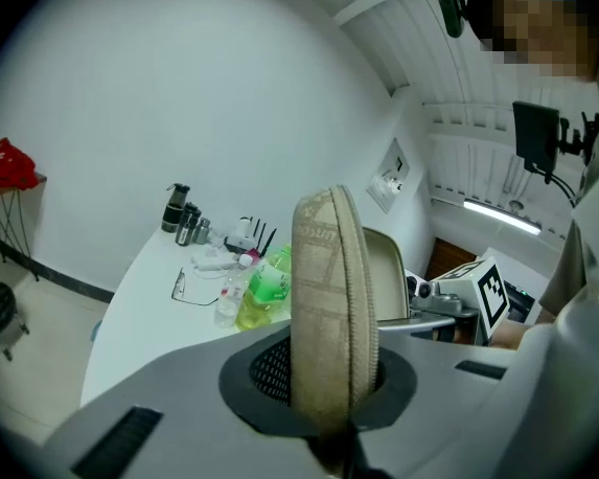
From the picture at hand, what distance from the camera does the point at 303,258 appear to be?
8.0 cm

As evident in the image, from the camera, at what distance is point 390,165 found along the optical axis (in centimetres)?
122.8

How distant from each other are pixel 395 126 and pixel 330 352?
1683 mm

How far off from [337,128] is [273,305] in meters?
1.286

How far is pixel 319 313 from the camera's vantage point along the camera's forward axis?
6.9 cm

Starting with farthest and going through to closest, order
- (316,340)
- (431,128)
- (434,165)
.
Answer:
(434,165) > (431,128) > (316,340)

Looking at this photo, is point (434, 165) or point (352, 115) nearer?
point (352, 115)

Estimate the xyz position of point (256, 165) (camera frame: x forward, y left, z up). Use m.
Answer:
(0.939, 0.274, 0.465)

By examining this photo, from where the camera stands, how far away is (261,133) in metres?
0.869

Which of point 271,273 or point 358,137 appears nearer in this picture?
point 271,273

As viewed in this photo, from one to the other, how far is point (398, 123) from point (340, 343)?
1736mm

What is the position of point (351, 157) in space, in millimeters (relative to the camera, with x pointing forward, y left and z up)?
(1238, -443, 715)

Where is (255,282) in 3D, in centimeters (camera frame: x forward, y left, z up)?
(40.6, 11.7, -11.5)

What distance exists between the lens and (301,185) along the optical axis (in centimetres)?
114.0

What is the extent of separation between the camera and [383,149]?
1121 millimetres

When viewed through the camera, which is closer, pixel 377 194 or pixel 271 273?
pixel 271 273

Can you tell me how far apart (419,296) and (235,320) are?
1.551 feet

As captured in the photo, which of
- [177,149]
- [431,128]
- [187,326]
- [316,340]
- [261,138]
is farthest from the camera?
[431,128]

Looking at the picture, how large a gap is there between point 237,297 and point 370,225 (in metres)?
1.351

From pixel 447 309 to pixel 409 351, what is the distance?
110 millimetres

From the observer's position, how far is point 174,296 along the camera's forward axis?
0.405 meters

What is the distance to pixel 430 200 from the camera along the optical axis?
101.75 inches

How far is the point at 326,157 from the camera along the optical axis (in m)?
1.136
